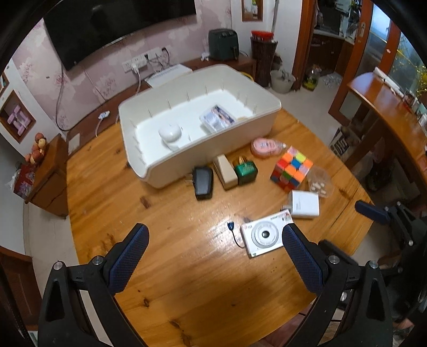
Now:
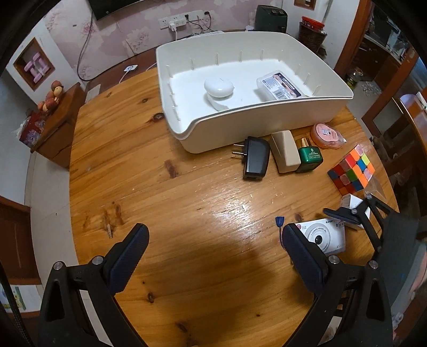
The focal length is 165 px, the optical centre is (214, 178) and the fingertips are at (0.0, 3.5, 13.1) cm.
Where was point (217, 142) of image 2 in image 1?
[173, 176]
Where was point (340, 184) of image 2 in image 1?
[282, 184]
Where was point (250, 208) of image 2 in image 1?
[205, 220]
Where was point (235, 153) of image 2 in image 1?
[187, 182]
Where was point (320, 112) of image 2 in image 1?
[254, 130]
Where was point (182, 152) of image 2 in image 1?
[150, 189]
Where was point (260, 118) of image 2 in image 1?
[200, 151]
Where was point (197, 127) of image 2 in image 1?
[153, 171]
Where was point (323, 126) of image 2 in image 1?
[260, 140]
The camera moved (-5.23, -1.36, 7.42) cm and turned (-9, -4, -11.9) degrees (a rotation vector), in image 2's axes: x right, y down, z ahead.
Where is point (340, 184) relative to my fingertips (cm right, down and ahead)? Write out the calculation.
Same point in image 1: (282, 184)
Lens distortion: too large to triangulate
Depth by eye ≈ 20.1 cm
Right of the camera ≈ 19.7 cm
Down from the camera ≈ 0.9 cm
Offset = (right, down, depth) - fingertips = (19.7, 0.9, 20.1) - (0.0, 3.5, 13.1) = (19.7, -2.6, 7.0) cm
Between the fingers? no
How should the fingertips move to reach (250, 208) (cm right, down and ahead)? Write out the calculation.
Same point in image 1: (205, 220)
Lens distortion: small
With the camera's turn undone = (205, 220) rotated by (9, 4, 11.9) degrees = (211, 192)
Parallax in x = 211 - 250 = -39 px
Pixels from centre = 211 - 214 = -3 px
Depth = (focal length * move right - pixels from centre * move ahead) / parallax = (165 * (-5.23) - (-3) * 7.42) / (-39) = (-862.95 - (-22.26)) / (-39) = -840.69 / (-39) = 21.6 cm
Right of the camera ≈ 4.9 cm
Down from the camera ≈ 4.0 cm
Offset = (right, down, depth) - fingertips = (4.9, 4.0, 21.6) - (0.0, 3.5, 13.1) = (4.9, 0.5, 8.5) cm
Between the fingers? no
